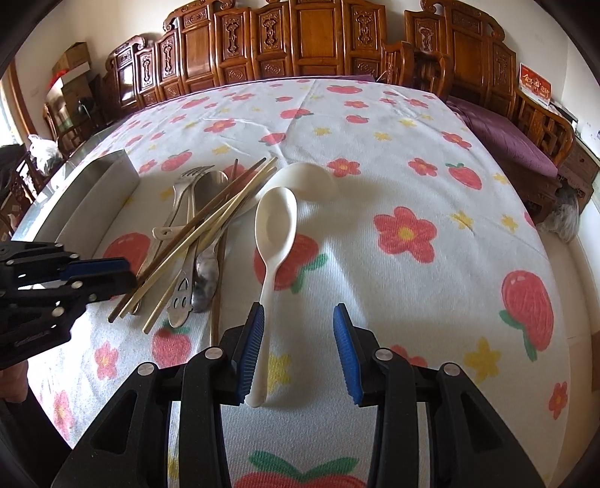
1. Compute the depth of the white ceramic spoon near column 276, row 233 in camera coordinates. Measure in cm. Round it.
17 centimeters
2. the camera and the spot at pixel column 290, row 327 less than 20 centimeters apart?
yep
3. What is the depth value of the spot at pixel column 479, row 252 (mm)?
153 millimeters
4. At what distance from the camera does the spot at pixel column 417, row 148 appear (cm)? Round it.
25 centimeters
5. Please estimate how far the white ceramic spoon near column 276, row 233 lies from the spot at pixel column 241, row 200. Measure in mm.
46 millimeters
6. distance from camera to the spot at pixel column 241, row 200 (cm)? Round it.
19 centimeters
